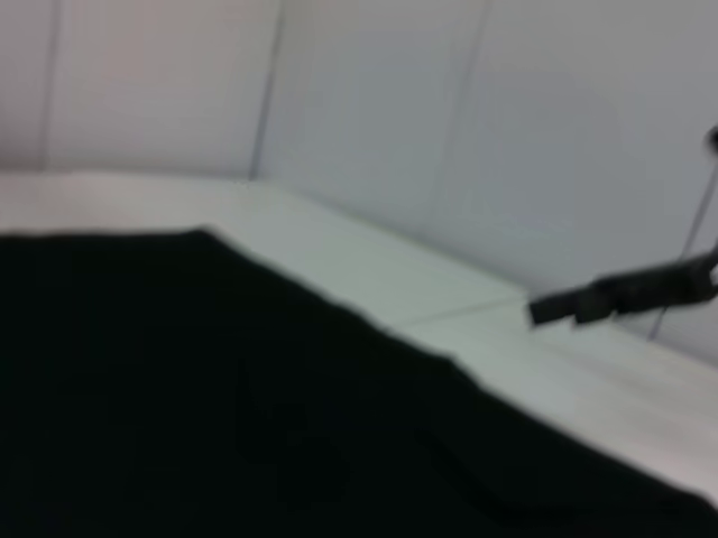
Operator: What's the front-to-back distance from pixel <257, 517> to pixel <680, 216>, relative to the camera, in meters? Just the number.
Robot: 0.500
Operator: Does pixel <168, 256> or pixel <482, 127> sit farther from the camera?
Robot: pixel <482, 127>
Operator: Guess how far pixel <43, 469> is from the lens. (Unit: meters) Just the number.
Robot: 0.376
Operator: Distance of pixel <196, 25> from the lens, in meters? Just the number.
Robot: 1.091
